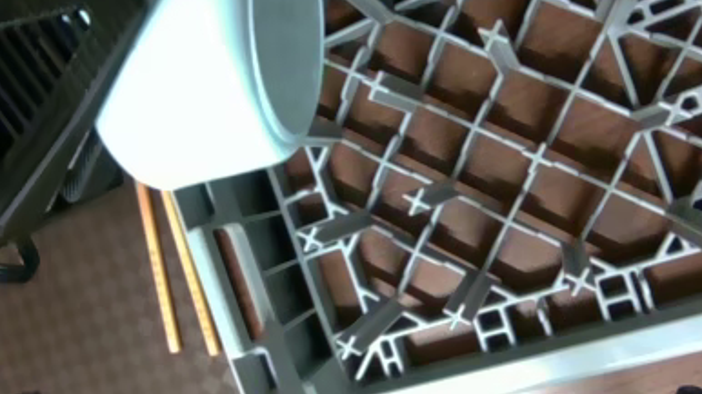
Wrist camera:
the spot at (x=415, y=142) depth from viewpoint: 345 millimeters
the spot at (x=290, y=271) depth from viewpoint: 349 millimeters
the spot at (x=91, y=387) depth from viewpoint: 437 millimeters
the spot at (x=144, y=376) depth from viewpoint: 420 millimeters
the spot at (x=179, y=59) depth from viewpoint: 170 millimeters
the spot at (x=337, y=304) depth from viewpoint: 366 millimeters
